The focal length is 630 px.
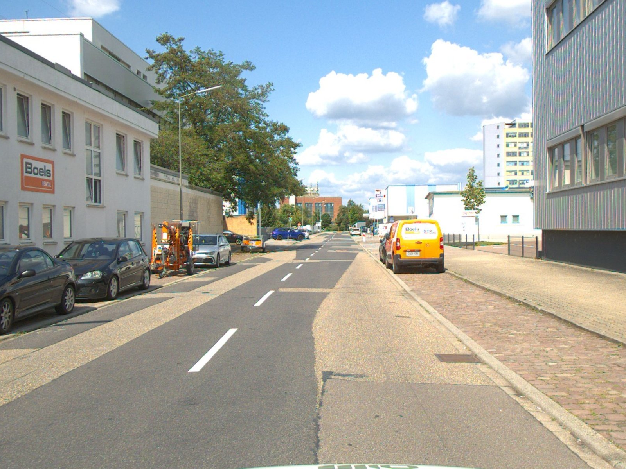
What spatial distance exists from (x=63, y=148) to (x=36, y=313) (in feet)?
35.7

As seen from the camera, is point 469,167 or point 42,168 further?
point 469,167

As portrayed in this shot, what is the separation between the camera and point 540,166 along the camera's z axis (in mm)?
23854

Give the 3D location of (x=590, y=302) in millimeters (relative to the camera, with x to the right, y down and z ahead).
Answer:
(5292, 1237, 11901)

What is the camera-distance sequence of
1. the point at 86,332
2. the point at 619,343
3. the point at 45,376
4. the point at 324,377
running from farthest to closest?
the point at 86,332, the point at 619,343, the point at 45,376, the point at 324,377

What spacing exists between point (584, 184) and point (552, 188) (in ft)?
11.7

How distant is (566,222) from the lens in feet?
69.6

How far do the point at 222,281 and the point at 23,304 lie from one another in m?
9.55

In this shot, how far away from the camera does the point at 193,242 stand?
2499 centimetres

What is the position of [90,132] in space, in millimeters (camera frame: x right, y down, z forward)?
(-8193, -3598, 23551)

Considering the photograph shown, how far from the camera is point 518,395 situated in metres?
6.42

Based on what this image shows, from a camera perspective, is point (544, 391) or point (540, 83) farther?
point (540, 83)

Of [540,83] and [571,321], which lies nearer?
[571,321]

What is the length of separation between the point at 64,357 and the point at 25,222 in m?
11.5

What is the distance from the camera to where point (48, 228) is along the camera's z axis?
20.5 m

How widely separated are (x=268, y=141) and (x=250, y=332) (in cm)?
3756

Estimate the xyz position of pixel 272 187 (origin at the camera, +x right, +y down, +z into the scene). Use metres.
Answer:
(-2.95, -3.26, 46.38)

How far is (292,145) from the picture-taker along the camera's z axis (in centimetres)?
4963

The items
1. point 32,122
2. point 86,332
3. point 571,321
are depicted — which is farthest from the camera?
point 32,122

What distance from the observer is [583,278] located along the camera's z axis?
16.0 m

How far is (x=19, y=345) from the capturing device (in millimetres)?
10241

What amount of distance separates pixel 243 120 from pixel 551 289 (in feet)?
112

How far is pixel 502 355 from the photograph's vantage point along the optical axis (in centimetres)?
830
